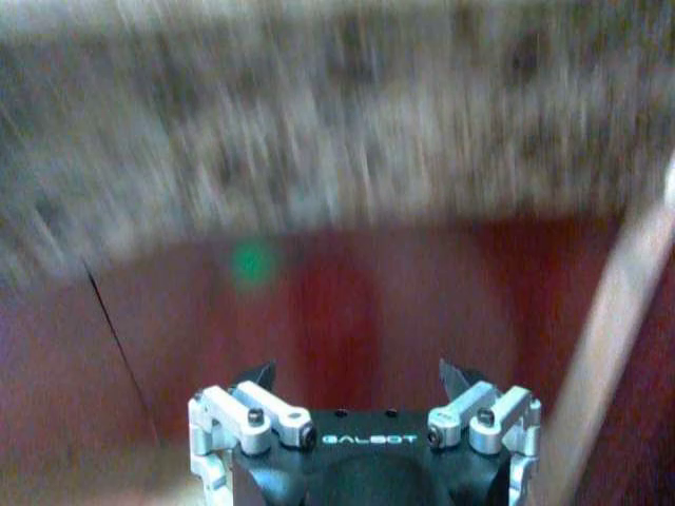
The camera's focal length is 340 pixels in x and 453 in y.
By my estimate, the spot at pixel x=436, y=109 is 0.361 m from the camera.
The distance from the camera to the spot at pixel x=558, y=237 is 0.421 m.
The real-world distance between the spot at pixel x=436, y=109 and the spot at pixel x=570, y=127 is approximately 0.142 m.
